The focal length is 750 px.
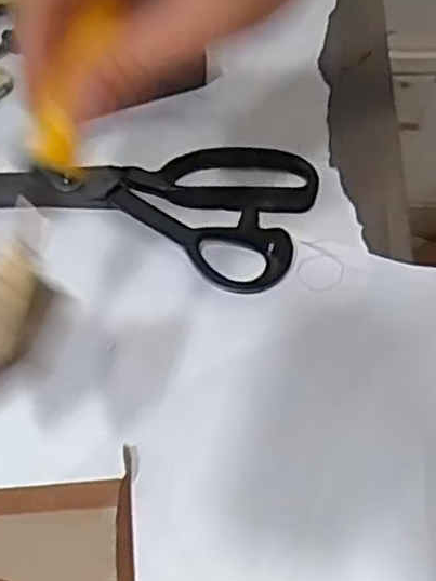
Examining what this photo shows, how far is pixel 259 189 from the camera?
42.6cm

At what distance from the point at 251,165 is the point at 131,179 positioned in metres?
0.070

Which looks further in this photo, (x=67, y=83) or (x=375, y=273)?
(x=375, y=273)

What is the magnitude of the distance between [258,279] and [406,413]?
4.07 inches

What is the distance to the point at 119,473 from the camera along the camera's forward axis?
34.9 centimetres

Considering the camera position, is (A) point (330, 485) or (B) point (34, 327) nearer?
(B) point (34, 327)

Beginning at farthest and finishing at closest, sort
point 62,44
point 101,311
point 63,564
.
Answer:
point 101,311 > point 63,564 > point 62,44

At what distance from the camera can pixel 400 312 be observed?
39.2cm

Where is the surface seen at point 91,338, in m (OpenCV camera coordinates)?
(-0.066, 0.025, 0.386)

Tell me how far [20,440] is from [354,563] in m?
0.167

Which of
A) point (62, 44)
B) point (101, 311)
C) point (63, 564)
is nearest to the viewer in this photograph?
point (62, 44)

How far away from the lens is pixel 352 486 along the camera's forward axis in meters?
0.350

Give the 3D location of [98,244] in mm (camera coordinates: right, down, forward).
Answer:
(-65, -25, 412)

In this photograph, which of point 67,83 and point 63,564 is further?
point 63,564

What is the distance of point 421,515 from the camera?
0.340 m

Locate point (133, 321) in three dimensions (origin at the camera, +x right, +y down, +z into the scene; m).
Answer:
(-0.044, 0.016, 0.391)

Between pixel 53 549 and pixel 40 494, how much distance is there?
26mm

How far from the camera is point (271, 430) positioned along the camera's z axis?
36.4 cm

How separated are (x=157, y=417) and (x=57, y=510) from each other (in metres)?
0.065

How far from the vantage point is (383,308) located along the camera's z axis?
0.393 meters

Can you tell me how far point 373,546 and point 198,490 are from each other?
0.084 meters

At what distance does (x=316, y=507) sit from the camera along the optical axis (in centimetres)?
34.6

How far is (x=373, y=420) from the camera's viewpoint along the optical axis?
36.4 centimetres
